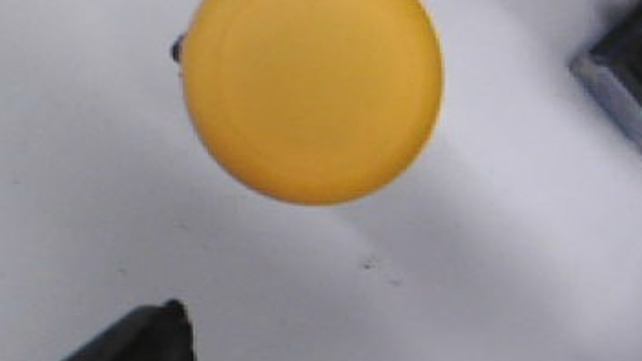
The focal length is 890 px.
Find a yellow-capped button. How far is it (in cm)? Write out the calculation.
Location: (312, 70)
Opposite edges: (183, 74), (440, 74)
Span in the image = 440 - 183 = 257 px
Physical span ≈ 3.7 cm
Depth = focal length * physical span / span in the image = 890 * 3.7 / 257 = 12.8 cm
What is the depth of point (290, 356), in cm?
20.8
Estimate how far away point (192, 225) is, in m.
0.201
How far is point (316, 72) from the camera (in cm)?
13.0
